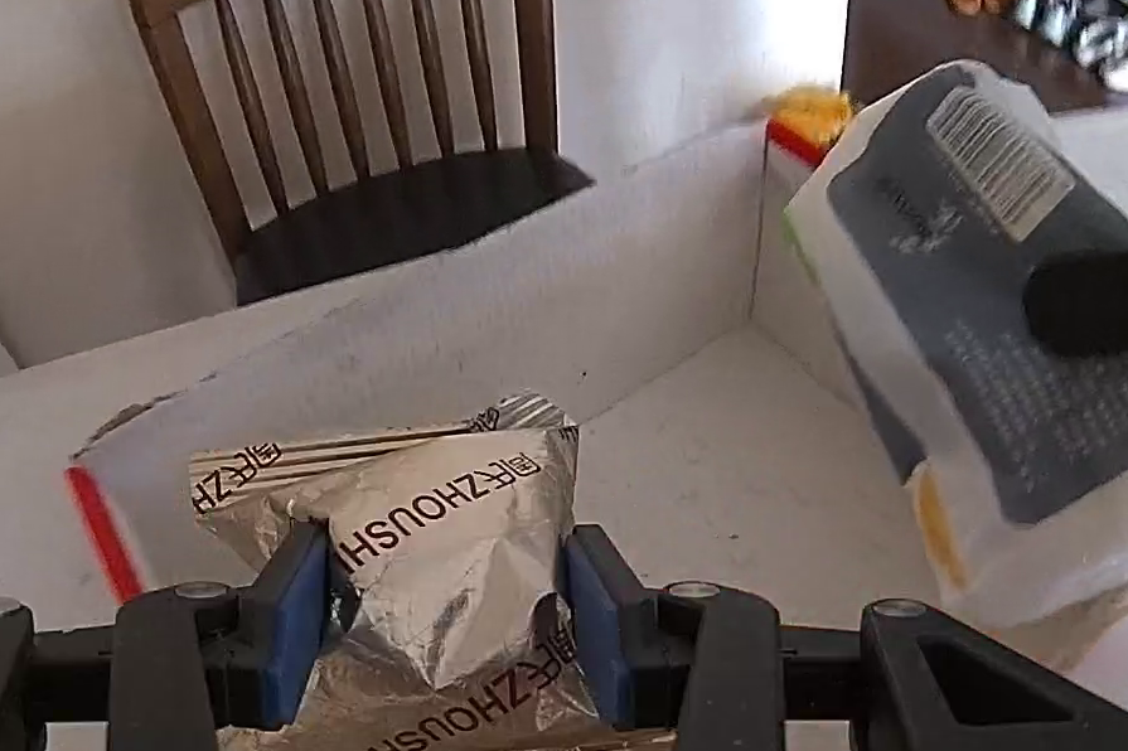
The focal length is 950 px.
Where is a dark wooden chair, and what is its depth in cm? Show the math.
Location: (382, 73)
Opposite edges: (172, 121), (553, 18)
Size in the image = √((553 - 172)² + (121 - 18)²) = 395 px
Actual size ≈ 43.4 cm
Depth = focal length · actual size / size in the image = 950 · 43.4 / 395 = 104.4 cm
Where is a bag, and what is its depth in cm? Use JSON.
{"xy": [997, 313], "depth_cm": 16.2}
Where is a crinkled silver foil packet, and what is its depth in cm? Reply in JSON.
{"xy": [445, 590], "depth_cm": 13.3}
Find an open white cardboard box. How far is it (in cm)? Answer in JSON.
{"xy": [458, 287], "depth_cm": 31.0}
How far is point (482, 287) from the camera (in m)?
0.315
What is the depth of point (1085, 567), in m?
0.145
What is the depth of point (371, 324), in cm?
29.8
